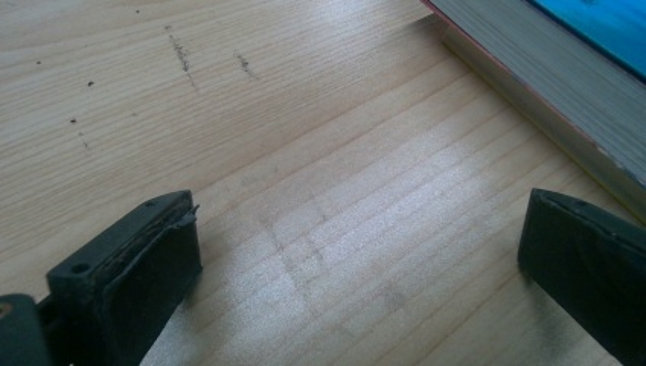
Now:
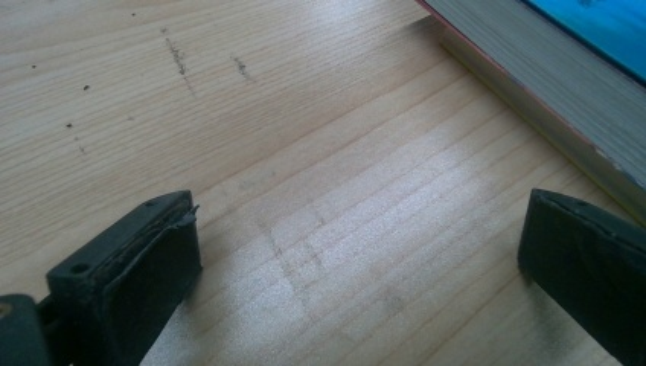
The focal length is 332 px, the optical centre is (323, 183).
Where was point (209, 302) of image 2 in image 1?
[211, 296]
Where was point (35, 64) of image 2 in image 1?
[40, 60]
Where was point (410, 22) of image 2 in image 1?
[413, 20]
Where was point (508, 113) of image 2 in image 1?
[510, 111]
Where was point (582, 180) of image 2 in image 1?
[584, 179]
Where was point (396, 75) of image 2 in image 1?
[399, 73]
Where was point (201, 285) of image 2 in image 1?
[204, 280]
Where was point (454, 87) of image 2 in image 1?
[456, 85]
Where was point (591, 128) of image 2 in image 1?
[593, 126]
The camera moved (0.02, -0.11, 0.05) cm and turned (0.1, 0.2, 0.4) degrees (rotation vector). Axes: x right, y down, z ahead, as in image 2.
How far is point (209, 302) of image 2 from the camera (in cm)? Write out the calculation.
Same point in image 1: (211, 296)
Lens distortion: small
Corrected for the turn = (211, 296) rotated by (-0.1, -0.2, -0.4) degrees = (210, 298)
Parallax in y = 298 − 302 = -4 px, too small to triangulate
Depth ≈ 9.2 cm
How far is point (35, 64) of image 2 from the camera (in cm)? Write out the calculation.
Same point in image 1: (40, 60)
Lens distortion: small
Corrected for the turn = (40, 60) rotated by (-0.1, -0.2, -0.4) degrees = (37, 62)
Parallax in x = 37 − 35 = 2 px, too small to triangulate
Depth ≈ 13.2 cm
